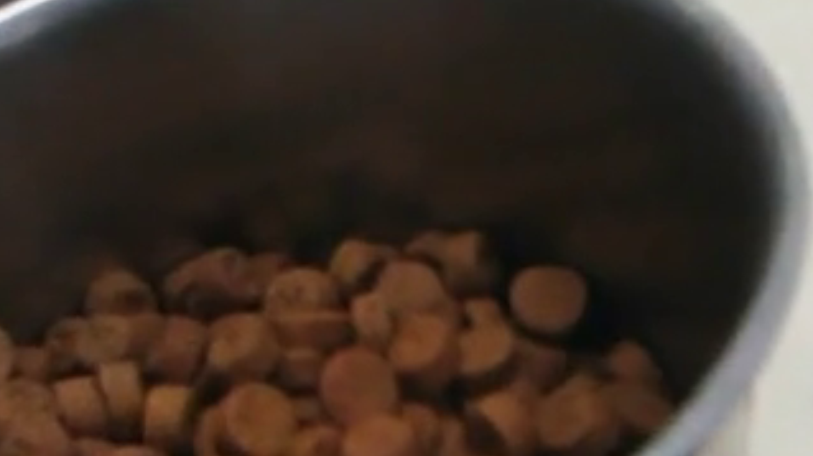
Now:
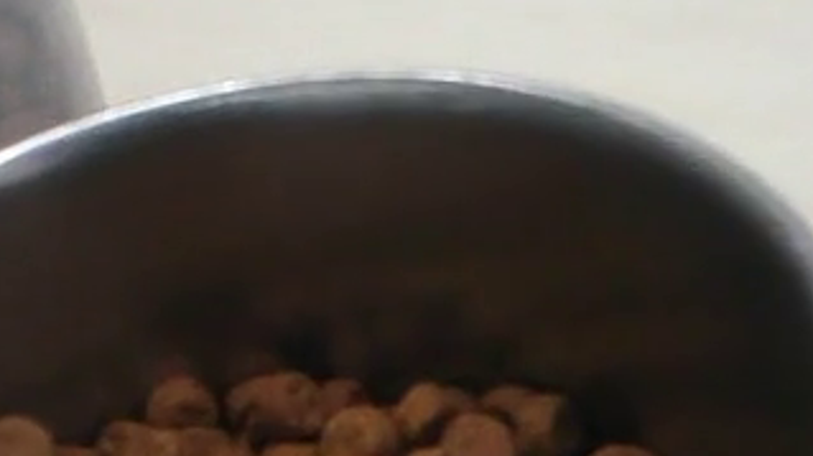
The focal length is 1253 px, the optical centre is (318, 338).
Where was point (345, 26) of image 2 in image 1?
out of view
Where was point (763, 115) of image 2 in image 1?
out of view
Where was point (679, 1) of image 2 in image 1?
out of view
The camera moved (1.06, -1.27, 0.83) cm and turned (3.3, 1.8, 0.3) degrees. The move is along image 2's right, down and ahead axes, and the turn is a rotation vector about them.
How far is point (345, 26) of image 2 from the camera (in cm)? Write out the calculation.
In image 1: out of view, so can't triangulate
Depth ≈ 30.3 cm
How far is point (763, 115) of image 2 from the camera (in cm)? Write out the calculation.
In image 1: out of view, so can't triangulate
Depth ≈ 24.0 cm
